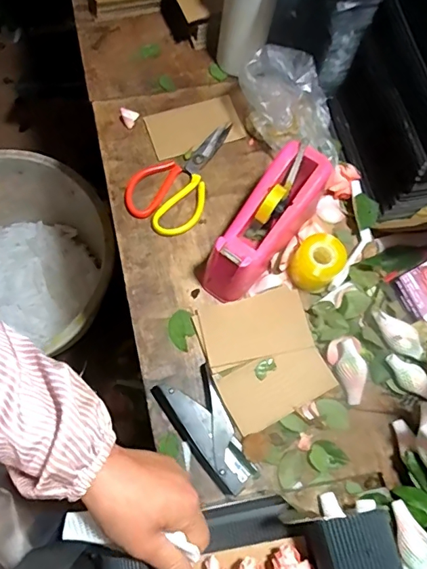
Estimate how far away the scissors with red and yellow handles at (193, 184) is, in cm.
67.8
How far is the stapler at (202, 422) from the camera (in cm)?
56.0
